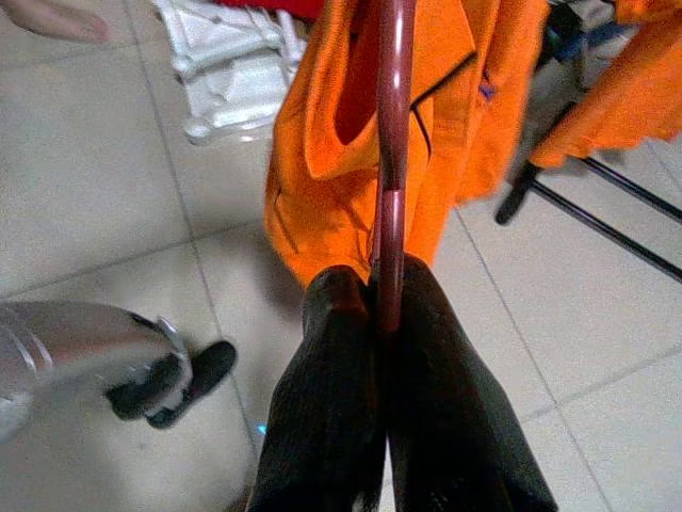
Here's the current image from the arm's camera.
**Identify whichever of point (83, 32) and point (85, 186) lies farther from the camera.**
point (83, 32)

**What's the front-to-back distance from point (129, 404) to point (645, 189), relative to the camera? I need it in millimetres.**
440 millimetres

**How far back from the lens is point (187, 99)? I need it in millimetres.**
981 millimetres

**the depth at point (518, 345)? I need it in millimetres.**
795 millimetres

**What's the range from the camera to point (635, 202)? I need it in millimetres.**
907 millimetres

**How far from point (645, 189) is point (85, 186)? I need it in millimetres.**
1176 millimetres

